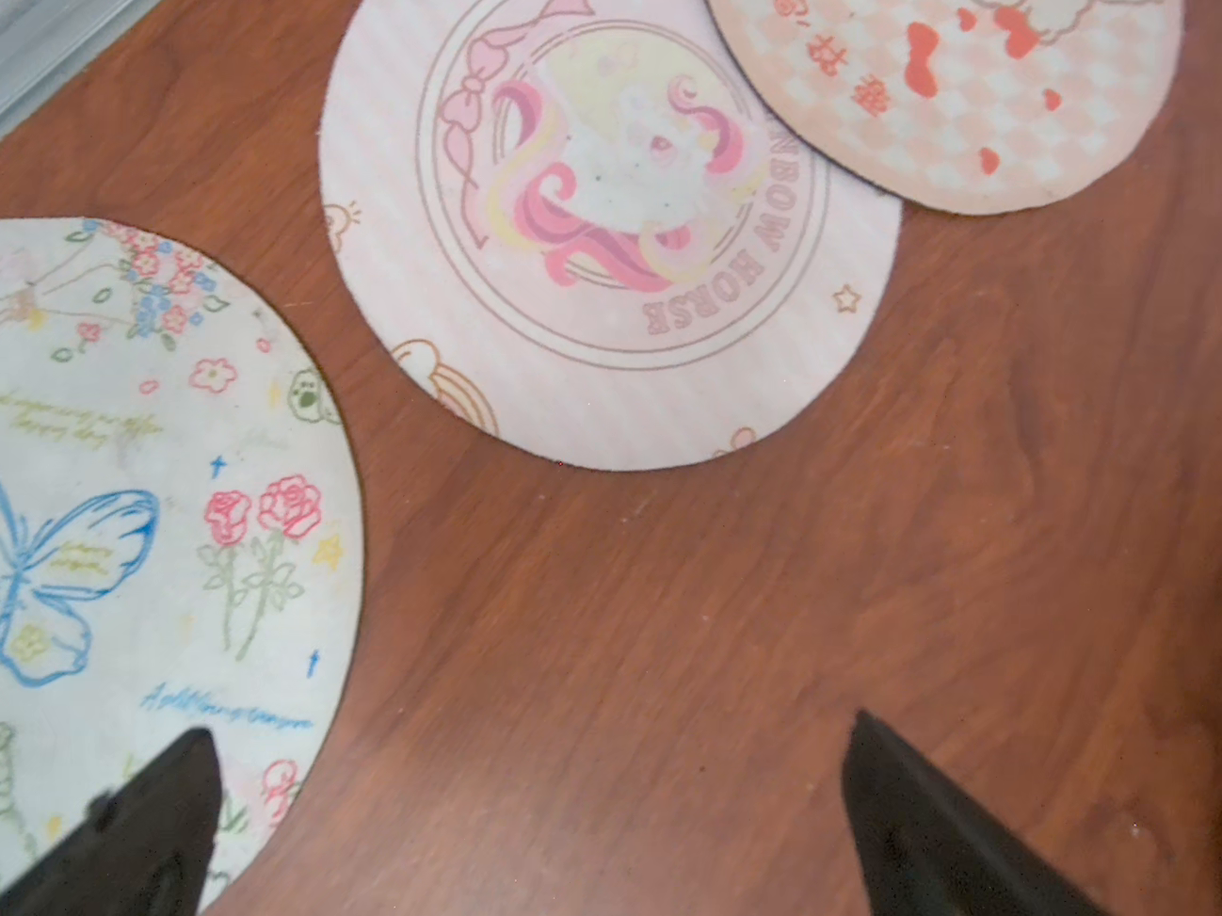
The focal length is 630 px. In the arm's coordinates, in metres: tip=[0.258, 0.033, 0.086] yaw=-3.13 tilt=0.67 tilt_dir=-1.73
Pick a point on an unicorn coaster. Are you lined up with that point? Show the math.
Unicorn coaster: at (618, 266)
Going straight down, the gripper lands at: (502, 642)
Error right in the image ≈ 0.032 m
Error up in the image ≈ 0.098 m
Image right, in the arm's axes = (cos(yaw), sin(yaw)) = (cos(-3.13), sin(-3.13)) = (-1.000, -0.012)
Image up, in the arm's axes = (-sin(yaw), cos(yaw)) = (0.012, -1.000)
Move = error right × image right + error up × image up = 0.032 × (-1.000, -0.012) + 0.098 × (0.012, -1.000) = (-0.031, -0.098) m
Target = tip + move = (0.258, 0.033) + (-0.031, -0.098) = (0.227, -0.065) m
Distance to move = √((-0.031)² + (-0.098)²) = 0.103 m
Lined up (within 0.02 m)? 0.103 ≥ 0.02, so no
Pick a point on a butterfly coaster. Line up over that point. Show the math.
Butterfly coaster: at (8, 522)
Going straight down, the gripper lands at: (502, 642)
Error right in the image ≈ -0.126 m
Error up in the image ≈ 0.030 m
Image right, in the arm's axes = (cos(yaw), sin(yaw)) = (cos(-3.13), sin(-3.13)) = (-1.000, -0.012)
Image up, in the arm's axes = (-sin(yaw), cos(yaw)) = (0.012, -1.000)
Move = error right × image right + error up × image up = -0.126 × (-1.000, -0.012) + 0.030 × (0.012, -1.000) = (0.126, -0.028) m
Target = tip + move = (0.258, 0.033) + (0.126, -0.028) = (0.384, 0.005) m
Distance to move = √(0.126² + (-0.028)²) = 0.129 m
Lined up to begin with (within 0.02 m)? 0.129 ≥ 0.02, so no
